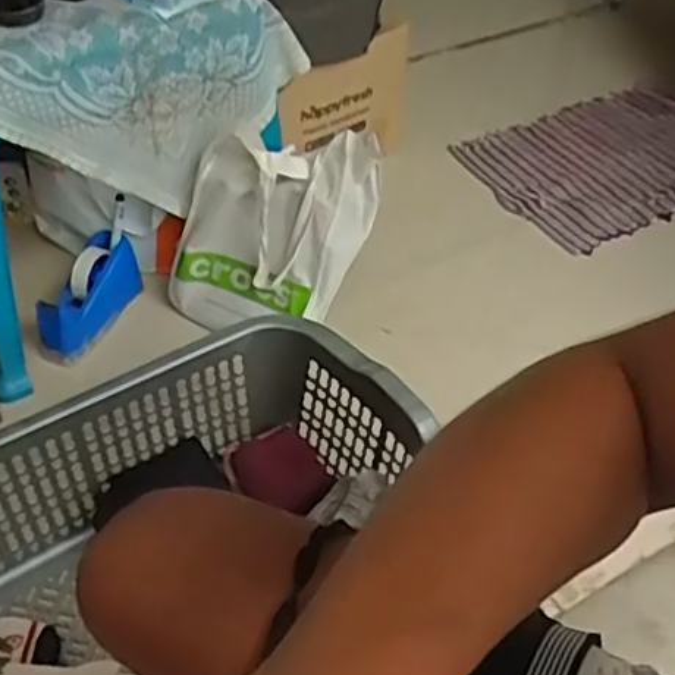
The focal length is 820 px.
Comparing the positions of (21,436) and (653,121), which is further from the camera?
(653,121)

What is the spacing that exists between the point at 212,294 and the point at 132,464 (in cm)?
32.7

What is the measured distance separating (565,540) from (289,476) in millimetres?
737

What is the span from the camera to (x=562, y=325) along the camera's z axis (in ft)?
4.55

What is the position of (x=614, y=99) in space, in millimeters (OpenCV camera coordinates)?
(547, -471, 1645)

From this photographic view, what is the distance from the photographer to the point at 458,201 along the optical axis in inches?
58.05

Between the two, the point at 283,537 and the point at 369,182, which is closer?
the point at 283,537

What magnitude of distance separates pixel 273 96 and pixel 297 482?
0.51m

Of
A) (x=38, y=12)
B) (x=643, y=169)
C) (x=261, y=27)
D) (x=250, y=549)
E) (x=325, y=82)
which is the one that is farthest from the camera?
(x=643, y=169)

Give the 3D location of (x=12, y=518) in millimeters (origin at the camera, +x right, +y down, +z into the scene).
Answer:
(-368, 205, 923)

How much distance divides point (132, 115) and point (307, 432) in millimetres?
452

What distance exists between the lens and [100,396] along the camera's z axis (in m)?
0.91

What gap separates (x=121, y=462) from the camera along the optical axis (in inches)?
38.40

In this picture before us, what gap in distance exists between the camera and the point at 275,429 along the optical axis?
1.05 meters

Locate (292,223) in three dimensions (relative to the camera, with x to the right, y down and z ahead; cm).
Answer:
(-6.2, -15.7, 114.0)

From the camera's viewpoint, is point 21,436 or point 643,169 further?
point 643,169

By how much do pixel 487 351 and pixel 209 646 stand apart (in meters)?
1.02

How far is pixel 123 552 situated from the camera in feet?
1.47

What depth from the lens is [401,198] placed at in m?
1.47

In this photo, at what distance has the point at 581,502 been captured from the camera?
0.31 metres

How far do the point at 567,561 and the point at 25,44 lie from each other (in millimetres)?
857

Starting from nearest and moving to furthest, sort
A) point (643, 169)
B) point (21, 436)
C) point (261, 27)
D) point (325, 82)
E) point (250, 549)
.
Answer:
point (250, 549)
point (21, 436)
point (261, 27)
point (325, 82)
point (643, 169)

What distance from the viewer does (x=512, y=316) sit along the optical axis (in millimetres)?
1397
